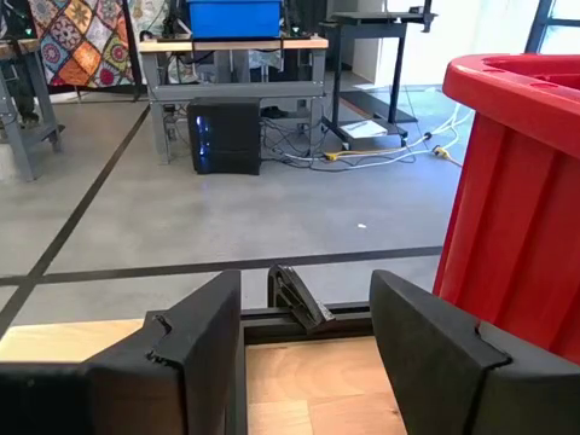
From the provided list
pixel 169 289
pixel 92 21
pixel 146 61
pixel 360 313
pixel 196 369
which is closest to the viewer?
pixel 196 369

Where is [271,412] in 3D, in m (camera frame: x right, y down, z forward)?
(-0.012, 0.127, 0.251)

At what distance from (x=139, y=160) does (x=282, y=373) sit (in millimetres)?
2854

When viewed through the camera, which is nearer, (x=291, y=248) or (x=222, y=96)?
(x=291, y=248)

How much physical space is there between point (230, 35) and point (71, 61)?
311.3 cm

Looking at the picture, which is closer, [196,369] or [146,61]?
[196,369]

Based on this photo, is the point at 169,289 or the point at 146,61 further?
the point at 146,61

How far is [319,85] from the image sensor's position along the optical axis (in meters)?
2.727

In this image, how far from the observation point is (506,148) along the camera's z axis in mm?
221

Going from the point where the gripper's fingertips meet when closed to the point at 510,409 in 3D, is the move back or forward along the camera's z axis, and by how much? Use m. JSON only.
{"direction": "back", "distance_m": 0.054}

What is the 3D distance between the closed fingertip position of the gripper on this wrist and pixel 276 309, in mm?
211

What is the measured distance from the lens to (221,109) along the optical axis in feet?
8.146

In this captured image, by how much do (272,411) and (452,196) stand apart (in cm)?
241.7

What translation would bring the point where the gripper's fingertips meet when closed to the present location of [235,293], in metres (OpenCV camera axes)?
(-0.018, -0.003, -0.020)

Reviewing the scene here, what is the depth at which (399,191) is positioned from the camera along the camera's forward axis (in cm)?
247.5

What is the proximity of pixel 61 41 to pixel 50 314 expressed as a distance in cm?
412.9

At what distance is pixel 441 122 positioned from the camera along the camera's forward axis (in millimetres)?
3757

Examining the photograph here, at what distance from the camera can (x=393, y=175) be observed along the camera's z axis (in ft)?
8.790

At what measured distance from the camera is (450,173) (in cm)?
273.6

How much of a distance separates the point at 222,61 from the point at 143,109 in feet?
5.589

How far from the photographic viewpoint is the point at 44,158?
113.05 inches

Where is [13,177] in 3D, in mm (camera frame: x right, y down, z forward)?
(-1898, -278, 2582)

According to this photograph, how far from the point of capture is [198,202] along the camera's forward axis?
90.50 inches

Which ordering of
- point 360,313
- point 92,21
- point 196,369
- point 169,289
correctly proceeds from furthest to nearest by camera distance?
1. point 92,21
2. point 169,289
3. point 360,313
4. point 196,369

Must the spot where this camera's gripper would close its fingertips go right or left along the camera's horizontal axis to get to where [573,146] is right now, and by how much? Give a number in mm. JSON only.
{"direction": "right", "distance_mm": 111}

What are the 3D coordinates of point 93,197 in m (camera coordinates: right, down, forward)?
(-1.206, -0.122, 2.338)

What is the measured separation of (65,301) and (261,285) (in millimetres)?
797
